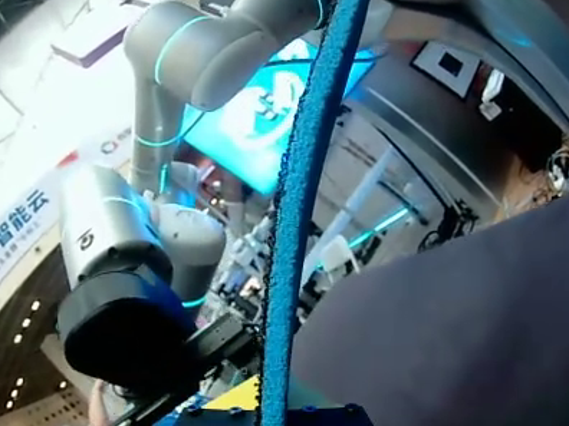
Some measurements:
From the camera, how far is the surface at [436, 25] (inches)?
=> about 16.2 inches
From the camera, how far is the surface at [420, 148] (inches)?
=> about 68.4 inches
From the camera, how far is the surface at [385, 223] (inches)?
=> about 154.0 inches
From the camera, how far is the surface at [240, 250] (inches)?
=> about 116.7 inches
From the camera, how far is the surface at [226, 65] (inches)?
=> about 13.7 inches
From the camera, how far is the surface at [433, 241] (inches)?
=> about 92.0 inches
